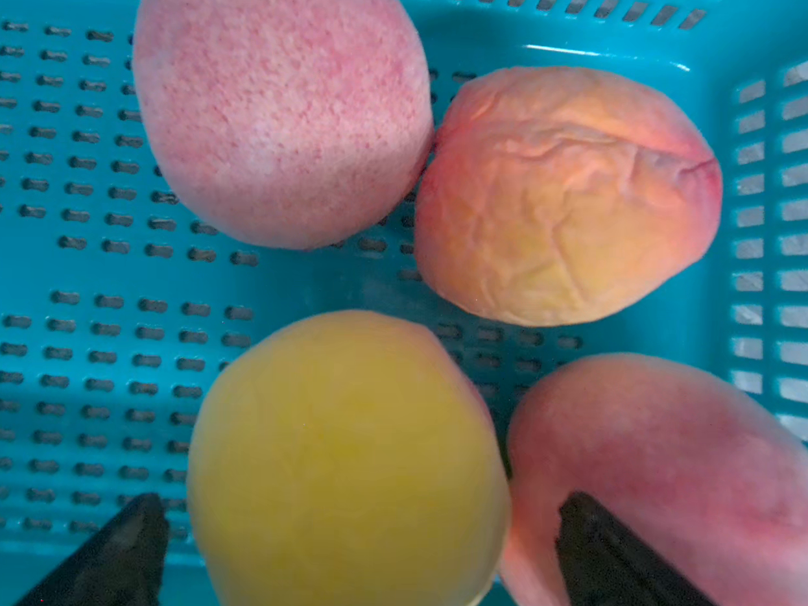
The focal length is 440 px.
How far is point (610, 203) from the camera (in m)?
0.094
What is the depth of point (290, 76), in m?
0.086
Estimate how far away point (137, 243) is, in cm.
15.2
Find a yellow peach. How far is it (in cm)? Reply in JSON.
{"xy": [346, 492], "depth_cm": 7.9}
